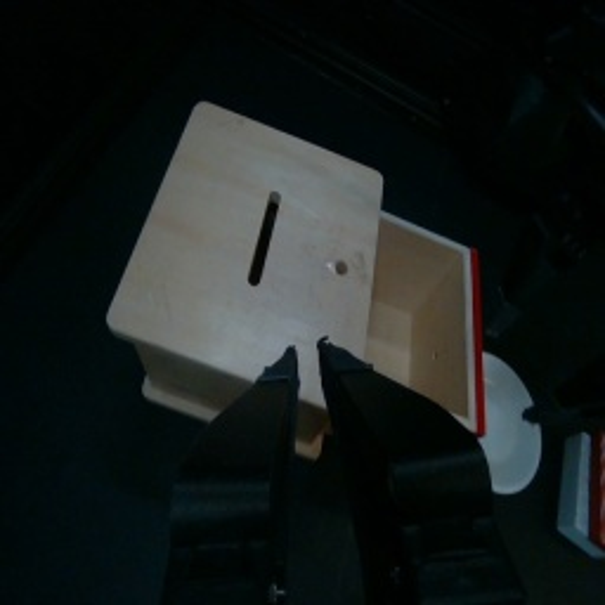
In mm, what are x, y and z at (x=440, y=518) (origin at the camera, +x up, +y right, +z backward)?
(-31, 26, -71)

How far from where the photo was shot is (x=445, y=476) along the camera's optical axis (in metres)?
0.07

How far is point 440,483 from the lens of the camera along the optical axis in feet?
0.23

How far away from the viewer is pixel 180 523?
2.70 inches

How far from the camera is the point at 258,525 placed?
0.07 metres

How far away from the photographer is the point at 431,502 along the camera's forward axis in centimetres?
7.1

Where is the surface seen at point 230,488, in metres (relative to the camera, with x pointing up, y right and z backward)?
(-0.026, -0.014, -0.070)

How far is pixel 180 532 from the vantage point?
0.07 meters

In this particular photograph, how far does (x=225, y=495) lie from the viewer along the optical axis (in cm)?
7.0

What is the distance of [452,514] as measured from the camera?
0.234ft
